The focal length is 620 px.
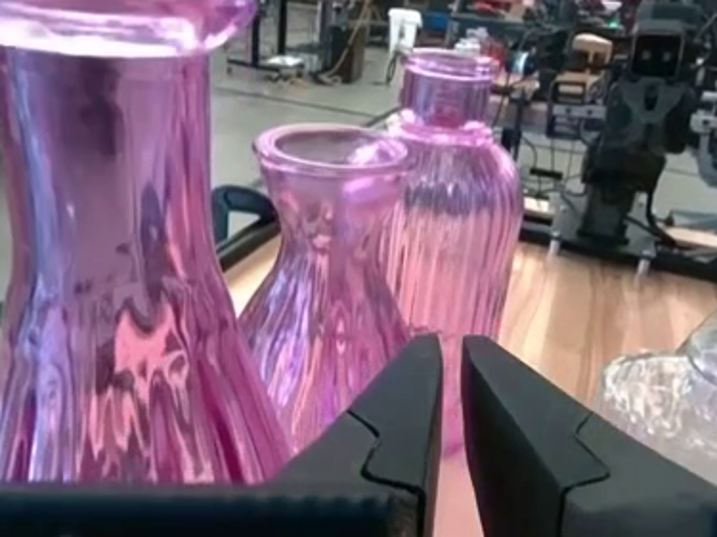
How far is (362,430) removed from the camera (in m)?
0.07

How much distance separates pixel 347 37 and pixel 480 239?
612.9 cm

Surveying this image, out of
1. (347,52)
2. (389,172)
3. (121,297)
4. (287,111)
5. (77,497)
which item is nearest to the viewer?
(77,497)

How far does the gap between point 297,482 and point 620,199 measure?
0.76 m

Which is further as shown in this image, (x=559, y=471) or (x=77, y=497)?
(x=559, y=471)

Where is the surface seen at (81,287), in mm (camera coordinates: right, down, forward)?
(-35, 2, 80)

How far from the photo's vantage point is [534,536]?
0.07 m

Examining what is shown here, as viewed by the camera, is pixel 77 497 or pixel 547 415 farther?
pixel 547 415

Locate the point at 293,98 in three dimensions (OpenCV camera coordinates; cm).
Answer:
(-54.8, -146.3, 533.9)

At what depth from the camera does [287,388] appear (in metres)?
0.15

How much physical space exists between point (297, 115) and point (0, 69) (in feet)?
16.17

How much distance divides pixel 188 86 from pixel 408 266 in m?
0.12

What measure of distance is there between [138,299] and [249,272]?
0.56 meters

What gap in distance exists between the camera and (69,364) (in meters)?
0.08

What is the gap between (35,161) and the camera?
0.232ft

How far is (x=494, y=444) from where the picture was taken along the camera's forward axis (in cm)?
8.3

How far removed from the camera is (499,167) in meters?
0.19

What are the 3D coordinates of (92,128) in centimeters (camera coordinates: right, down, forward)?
(-2.9, -1.5, 7.0)

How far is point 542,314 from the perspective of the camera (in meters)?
0.61

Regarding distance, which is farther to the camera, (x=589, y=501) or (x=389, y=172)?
(x=389, y=172)

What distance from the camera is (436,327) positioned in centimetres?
19.3

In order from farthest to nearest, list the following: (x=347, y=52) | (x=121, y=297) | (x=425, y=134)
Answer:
(x=347, y=52) → (x=425, y=134) → (x=121, y=297)

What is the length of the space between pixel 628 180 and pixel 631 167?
0.03 metres
